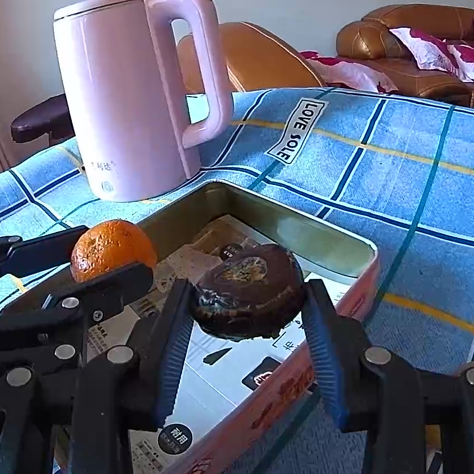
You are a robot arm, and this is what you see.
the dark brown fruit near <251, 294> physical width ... 3.4 cm
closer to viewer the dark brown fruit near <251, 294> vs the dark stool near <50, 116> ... the dark brown fruit
